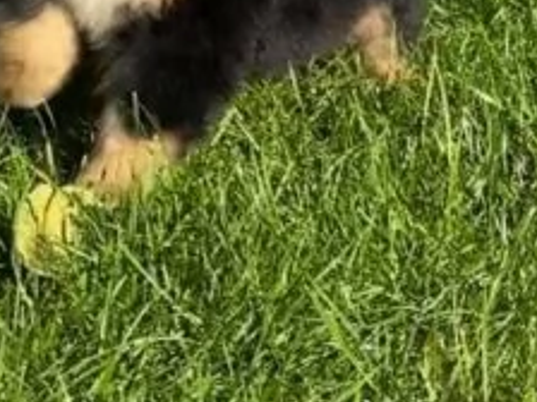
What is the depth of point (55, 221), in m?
2.979
